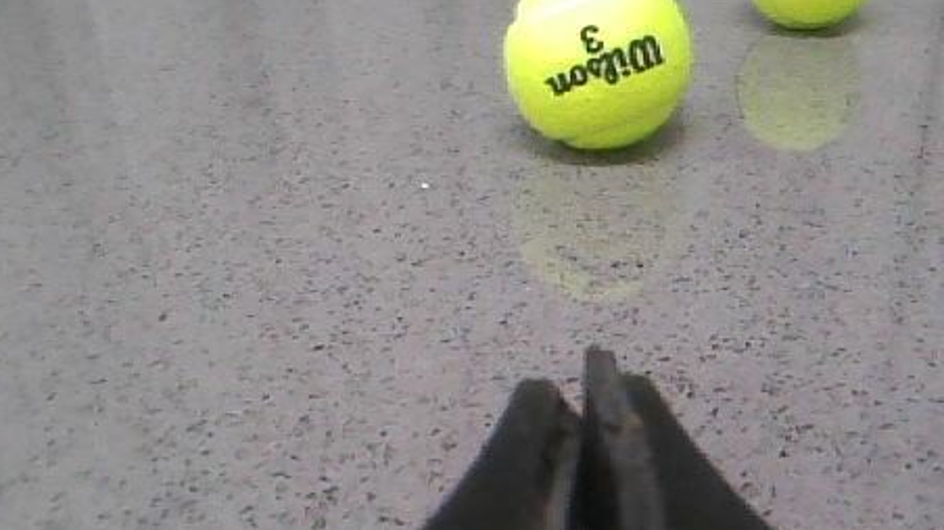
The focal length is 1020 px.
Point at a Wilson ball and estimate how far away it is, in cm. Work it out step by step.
Position in the image: (600, 51)
Edge pixels: (504, 54), (692, 54)
Span in pixels = 692 - 504 = 188 px
Actual span: about 6.8 cm
Depth = focal length * actual span / span in pixels = 1020 * 6.8 / 188 = 36.9 cm
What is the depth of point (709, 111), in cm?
42.6
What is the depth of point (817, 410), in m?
0.244
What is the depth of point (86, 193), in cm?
37.4
